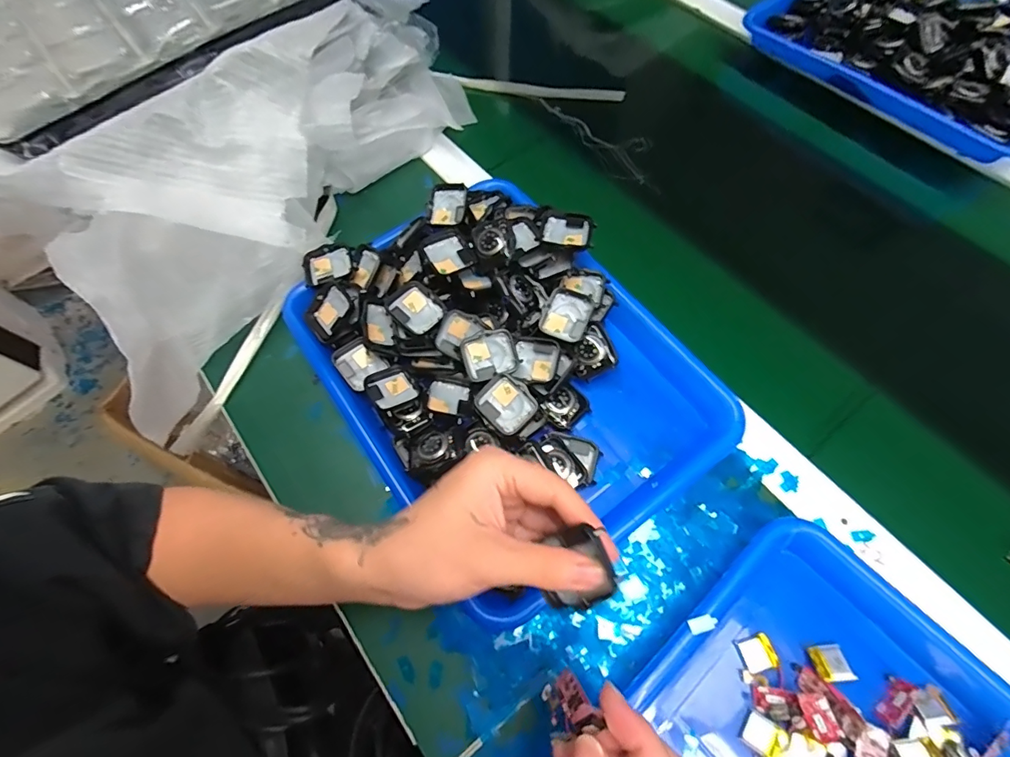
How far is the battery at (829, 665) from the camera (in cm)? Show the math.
Edge pixels: (806, 649), (857, 679)
True size ~ 3.8 cm
Size in pixels = sqrt((857 - 806)**2 + (679 - 649)**2) = 59 px
Focal length ~ 460 px
Depth = focal length * true size / size in pixels = 460 * 3.8 / 59 = 29.6 cm
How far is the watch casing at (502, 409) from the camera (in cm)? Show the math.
Edge pixels: (486, 384), (526, 425)
True size ~ 4.4 cm
Size in pixels = sqrt((526 - 486)**2 + (425 - 384)**2) = 57 px
Depth = focal length * true size / size in pixels = 460 * 4.4 / 57 = 35.5 cm
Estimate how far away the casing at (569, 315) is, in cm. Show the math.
Edge pixels: (576, 294), (558, 339)
True size ~ 4.0 cm
Size in pixels = sqrt((576 - 558)**2 + (339 - 294)**2) = 48 px
Depth = focal length * true size / size in pixels = 460 * 4.0 / 48 = 38.3 cm
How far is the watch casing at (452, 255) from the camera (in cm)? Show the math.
Edge pixels: (427, 261), (468, 243)
True size ~ 3.8 cm
Size in pixels = sqrt((468 - 427)**2 + (261 - 243)**2) = 45 px
Depth = focal length * true size / size in pixels = 460 * 3.8 / 45 = 38.8 cm
